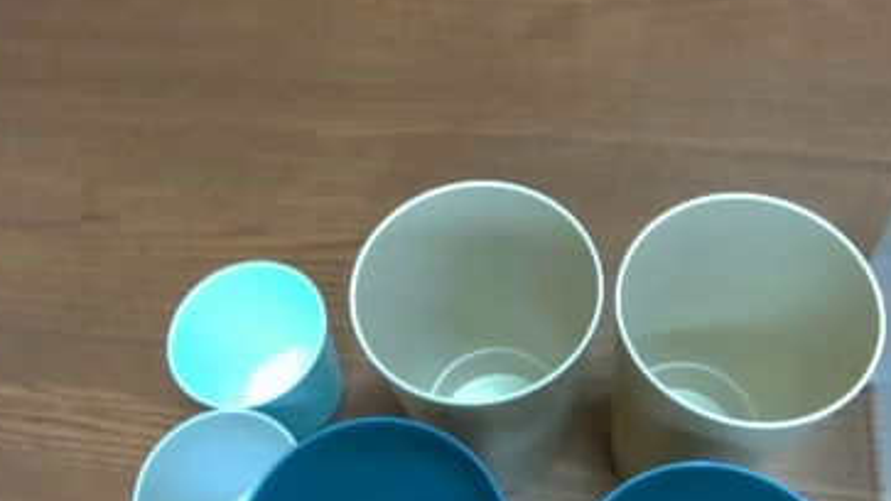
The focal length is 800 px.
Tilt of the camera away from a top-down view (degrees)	32
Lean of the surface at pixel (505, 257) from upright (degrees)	2
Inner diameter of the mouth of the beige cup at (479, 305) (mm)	85
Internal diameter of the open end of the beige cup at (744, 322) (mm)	85
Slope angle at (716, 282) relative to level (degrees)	90
